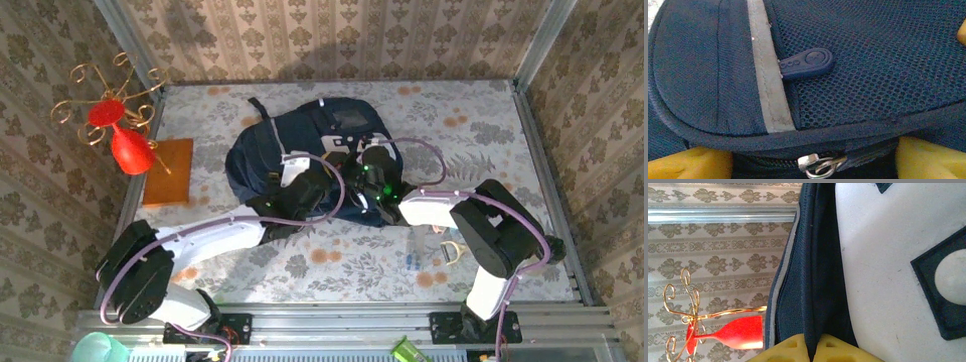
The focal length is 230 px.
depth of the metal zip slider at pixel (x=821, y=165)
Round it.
approx. 8 centimetres

